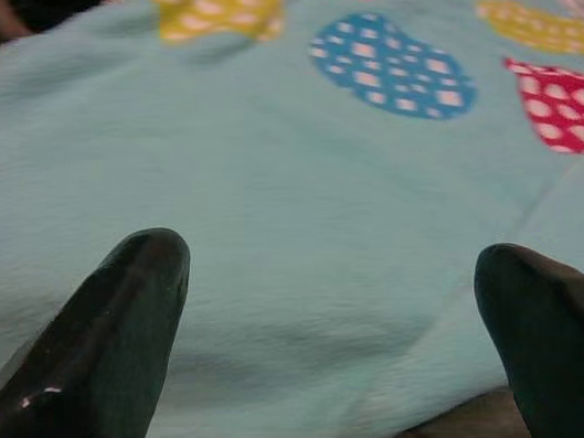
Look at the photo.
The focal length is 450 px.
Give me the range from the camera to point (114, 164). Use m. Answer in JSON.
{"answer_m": 0.201}
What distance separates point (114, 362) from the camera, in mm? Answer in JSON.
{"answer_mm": 64}
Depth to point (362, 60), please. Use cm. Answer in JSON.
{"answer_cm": 33.9}
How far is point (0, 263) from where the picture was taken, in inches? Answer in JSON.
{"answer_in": 6.3}
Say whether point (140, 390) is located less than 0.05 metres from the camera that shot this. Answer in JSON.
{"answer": false}
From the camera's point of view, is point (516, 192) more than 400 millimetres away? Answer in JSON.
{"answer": false}
